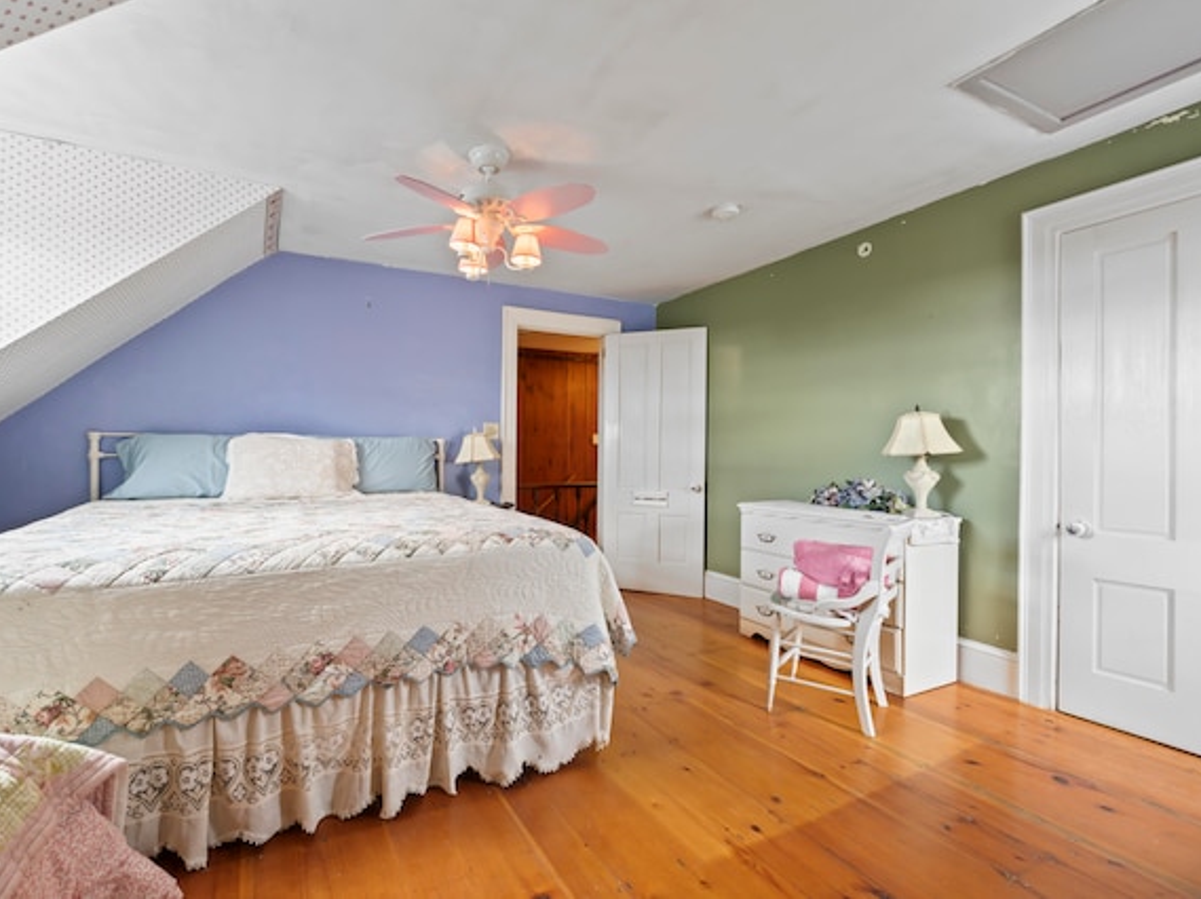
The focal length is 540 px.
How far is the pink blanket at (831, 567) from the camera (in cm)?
231.4
